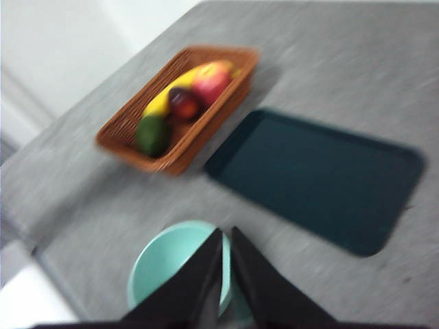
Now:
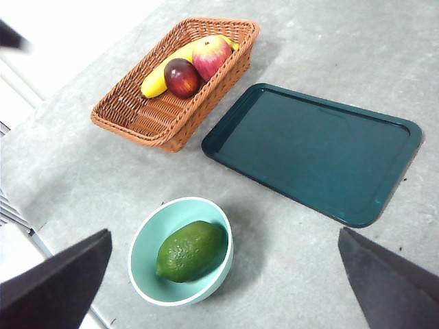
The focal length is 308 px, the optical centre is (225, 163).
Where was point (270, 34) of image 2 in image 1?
[271, 61]
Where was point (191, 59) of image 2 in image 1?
[192, 87]
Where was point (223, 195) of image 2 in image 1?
[226, 219]
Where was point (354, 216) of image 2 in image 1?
[359, 244]
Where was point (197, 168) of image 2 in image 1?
[200, 192]
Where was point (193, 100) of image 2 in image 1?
[195, 126]
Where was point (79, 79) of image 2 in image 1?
[85, 101]
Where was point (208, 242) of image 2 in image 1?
hidden
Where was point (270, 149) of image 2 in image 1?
[272, 174]
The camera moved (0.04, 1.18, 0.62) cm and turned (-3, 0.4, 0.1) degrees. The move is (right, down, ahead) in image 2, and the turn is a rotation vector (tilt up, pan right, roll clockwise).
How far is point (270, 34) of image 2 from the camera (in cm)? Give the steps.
Same point in image 1: (271, 61)
Lens distortion: small
With the camera's turn undone = (271, 61) rotated by (3, -0.4, -0.1) degrees = (269, 43)
Parallax in y = 43 - 34 = 9 px, too small to triangulate
Depth by eye: about 61.4 cm
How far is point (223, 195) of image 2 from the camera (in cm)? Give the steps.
Same point in image 1: (226, 219)
Lens distortion: small
With the camera's turn undone = (226, 219) rotated by (3, -0.4, -0.1) degrees = (224, 202)
Parallax in y = 202 - 195 = 7 px, too small to triangulate
Depth by eye: about 42.5 cm
